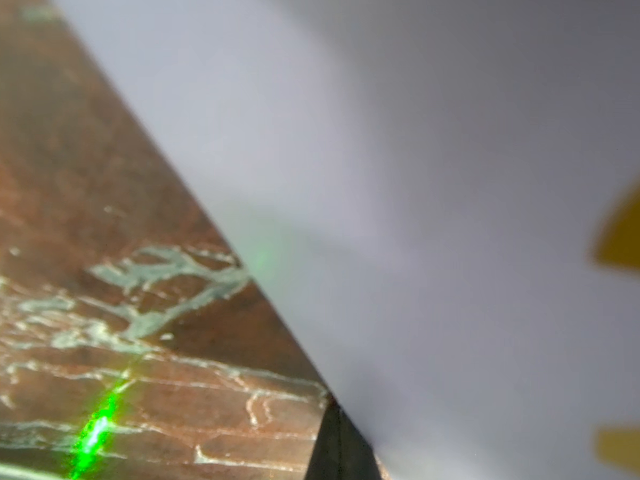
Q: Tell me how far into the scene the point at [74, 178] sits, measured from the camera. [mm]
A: 56mm
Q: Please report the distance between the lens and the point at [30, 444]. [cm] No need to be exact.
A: 12cm
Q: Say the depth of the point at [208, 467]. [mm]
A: 128mm
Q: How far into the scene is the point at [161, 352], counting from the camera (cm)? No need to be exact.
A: 8cm
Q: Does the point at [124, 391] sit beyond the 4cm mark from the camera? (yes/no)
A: Yes
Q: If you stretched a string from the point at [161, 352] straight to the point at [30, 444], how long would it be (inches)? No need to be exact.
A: 3in
